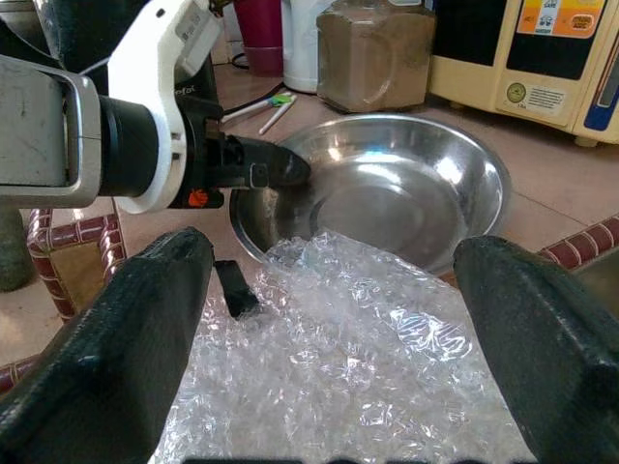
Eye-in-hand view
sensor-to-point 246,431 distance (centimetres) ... 12.4
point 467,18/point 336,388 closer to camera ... point 336,388
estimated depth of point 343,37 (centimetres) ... 41.3
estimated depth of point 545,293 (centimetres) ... 6.7
